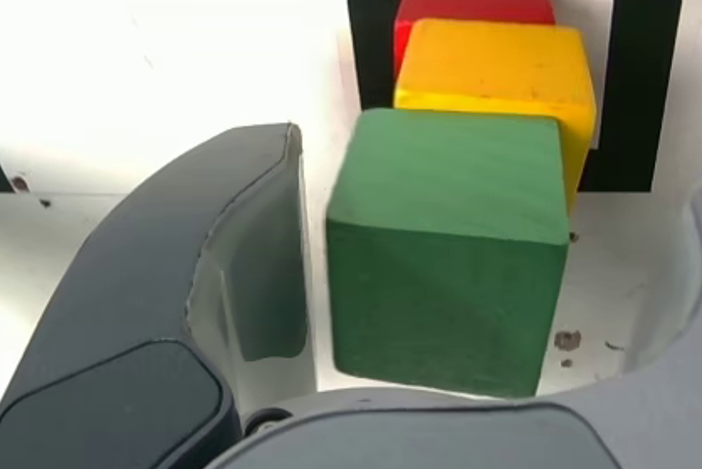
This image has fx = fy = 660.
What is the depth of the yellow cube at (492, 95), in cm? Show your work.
Real span ~ 4.1 cm
Opposite edges: (402, 69), (594, 125)
Apparent span = sqrt((594 - 402)**2 + (125 - 69)**2) = 200 px
Depth = focal length * real span / apparent span = 660 * 4.1 / 200 = 13.5 cm
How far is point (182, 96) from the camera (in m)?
0.250
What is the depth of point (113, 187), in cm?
28.8
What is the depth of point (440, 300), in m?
0.112
